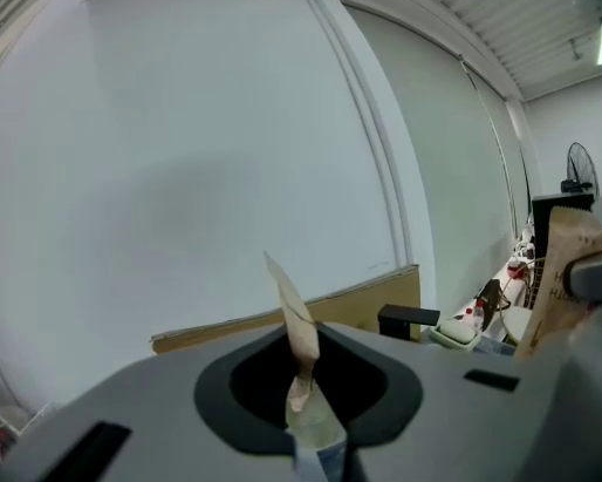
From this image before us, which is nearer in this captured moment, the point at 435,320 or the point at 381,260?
the point at 435,320

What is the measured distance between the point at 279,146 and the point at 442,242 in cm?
82.6

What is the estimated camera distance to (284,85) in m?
0.35

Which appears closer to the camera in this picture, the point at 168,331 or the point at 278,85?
the point at 168,331

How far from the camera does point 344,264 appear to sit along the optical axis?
0.38 meters

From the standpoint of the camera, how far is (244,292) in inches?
13.00

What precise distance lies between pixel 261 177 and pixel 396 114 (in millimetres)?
433

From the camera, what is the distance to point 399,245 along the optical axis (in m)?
0.41

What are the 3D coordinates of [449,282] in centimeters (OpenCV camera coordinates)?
(74.4, 21.0, 72.4)

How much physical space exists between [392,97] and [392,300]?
1.888 feet

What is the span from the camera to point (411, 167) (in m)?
0.41

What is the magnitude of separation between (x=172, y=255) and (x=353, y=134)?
0.50 meters

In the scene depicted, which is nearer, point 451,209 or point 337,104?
point 337,104

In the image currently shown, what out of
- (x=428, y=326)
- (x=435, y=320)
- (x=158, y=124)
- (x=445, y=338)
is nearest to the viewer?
(x=435, y=320)

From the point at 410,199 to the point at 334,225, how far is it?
0.23 metres

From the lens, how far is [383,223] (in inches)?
16.28

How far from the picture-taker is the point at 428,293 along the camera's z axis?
0.42m

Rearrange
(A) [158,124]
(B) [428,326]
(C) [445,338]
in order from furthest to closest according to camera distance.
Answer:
(B) [428,326]
(C) [445,338]
(A) [158,124]

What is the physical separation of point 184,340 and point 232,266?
17.8cm

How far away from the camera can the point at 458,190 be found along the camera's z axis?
0.75 meters

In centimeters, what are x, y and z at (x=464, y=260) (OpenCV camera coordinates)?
(88.5, 11.2, 75.3)

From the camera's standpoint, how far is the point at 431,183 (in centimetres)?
69.0

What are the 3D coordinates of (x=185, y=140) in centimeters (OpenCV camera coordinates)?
(-24.2, -21.1, 30.0)
